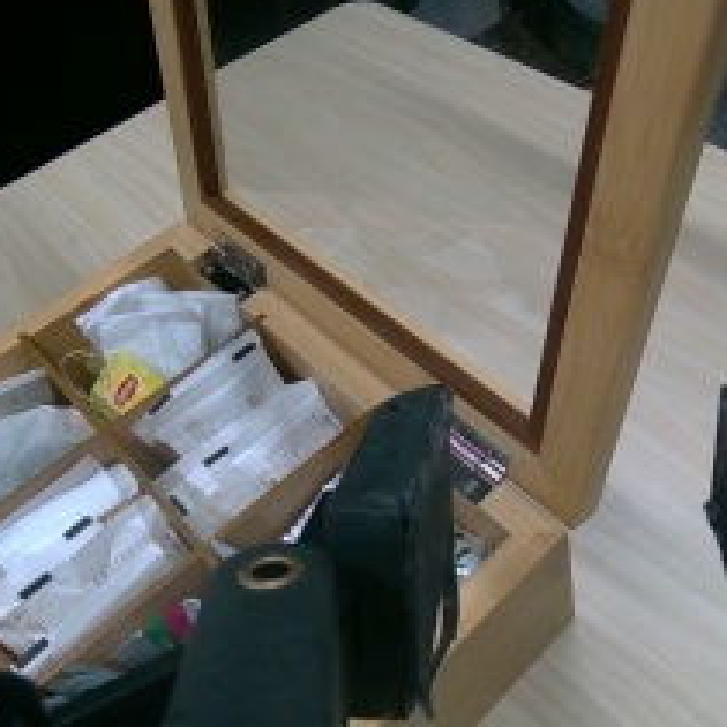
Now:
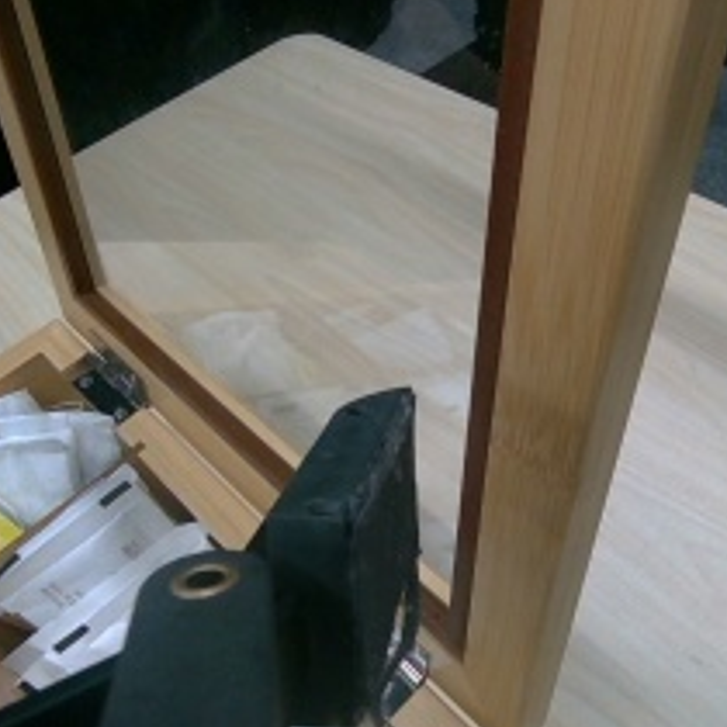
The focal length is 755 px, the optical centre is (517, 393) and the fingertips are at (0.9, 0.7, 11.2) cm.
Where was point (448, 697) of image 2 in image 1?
[523, 491]
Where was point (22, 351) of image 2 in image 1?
[154, 246]
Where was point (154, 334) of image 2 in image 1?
[274, 226]
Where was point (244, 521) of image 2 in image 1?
[352, 369]
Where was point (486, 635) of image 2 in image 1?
[559, 425]
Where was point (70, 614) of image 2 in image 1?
[207, 446]
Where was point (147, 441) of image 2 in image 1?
[267, 312]
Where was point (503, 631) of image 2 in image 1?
[576, 415]
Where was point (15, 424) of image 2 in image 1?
[155, 299]
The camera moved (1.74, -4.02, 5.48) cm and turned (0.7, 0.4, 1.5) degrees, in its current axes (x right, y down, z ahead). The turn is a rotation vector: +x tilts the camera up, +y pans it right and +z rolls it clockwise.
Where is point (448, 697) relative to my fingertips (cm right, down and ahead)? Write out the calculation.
Same point in image 1: (523, 491)
Lens distortion: small
Without the rotation = (523, 491) rotated by (-0.7, -0.4, -1.5) degrees = (520, 500)
Shift in y = 500 - 697 = -197 px
Pixels from centre = 500 - 393 = 107 px
Depth = (focal length * move down - pixels from centre * move ahead) / shift = (755 * (-4.02) - 107 * 5.48) / (-197) = (-3035.1 - 586.36) / (-197) = -3621.46 / (-197) = 18.4 cm
Right of the camera = (x - centre x) * depth / focal length = (448 - 517) * 18.4 / 755 = -1.7 cm
Down from the camera = (y - centre y) * depth / focal length = (697 - 393) * 18.4 / 755 = 7.4 cm
From the fingertips = (right, down, depth) - fingertips = (-1.7, 7.4, 18.4) - (0.9, 0.7, 11.2) = (-2.6, 6.7, 7.2) cm
Between the fingers? no
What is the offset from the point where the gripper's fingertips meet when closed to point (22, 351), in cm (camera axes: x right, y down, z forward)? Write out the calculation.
Same point in image 1: (154, 246)
Lens distortion: small
Without the rotation = (154, 246) rotated by (-0.7, -0.4, -1.5) degrees = (145, 265)
Shift in x = 145 - 22 = 123 px
Pixels from centre = 145 - 517 = -372 px
Depth = (focal length * move right - pixels from centre * move ahead) / shift = (755 * 1.74 - (-372) * 5.48) / 123 = (1313.7 - (-2038.56)) / 123 = 3352.26 / 123 = 27.3 cm
Right of the camera ~ -18.1 cm
Down from the camera ~ -1.5 cm
From the fingertips = (right, down, depth) - fingertips = (-18.1, -1.5, 27.3) - (0.9, 0.7, 11.2) = (-19.0, -2.2, 16.1) cm
Between the fingers? no
